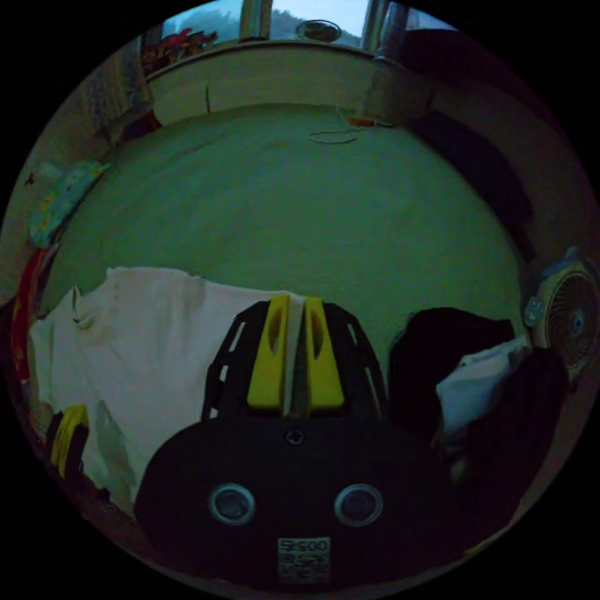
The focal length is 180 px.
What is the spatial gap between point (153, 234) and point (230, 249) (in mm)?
231

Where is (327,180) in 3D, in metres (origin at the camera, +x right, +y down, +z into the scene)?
(0.064, -0.311, 0.368)

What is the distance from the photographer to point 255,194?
0.340 meters

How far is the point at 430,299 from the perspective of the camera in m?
0.268

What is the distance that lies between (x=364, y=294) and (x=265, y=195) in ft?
0.976

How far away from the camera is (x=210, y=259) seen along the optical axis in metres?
0.279

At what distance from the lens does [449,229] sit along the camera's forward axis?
0.347 m

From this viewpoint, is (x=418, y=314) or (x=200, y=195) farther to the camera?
(x=200, y=195)

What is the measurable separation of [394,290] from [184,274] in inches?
13.82

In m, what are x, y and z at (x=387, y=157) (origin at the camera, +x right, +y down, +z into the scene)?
(0.316, -0.549, 0.463)

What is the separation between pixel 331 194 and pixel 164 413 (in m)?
0.531

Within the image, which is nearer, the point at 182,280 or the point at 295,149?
the point at 182,280

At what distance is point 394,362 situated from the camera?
22.8 centimetres

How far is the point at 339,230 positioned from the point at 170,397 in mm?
407

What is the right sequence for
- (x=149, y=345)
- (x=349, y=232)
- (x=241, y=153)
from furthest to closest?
(x=241, y=153), (x=349, y=232), (x=149, y=345)

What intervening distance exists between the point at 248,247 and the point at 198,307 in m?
0.131

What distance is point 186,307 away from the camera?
23.8 cm

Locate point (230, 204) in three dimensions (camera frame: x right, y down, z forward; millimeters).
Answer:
(-155, -224, 329)

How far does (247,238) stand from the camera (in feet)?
0.969

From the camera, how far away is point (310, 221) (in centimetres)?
31.3

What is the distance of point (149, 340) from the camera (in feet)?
0.739

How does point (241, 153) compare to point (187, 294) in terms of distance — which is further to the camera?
point (241, 153)

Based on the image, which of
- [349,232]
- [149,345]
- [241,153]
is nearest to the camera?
[149,345]
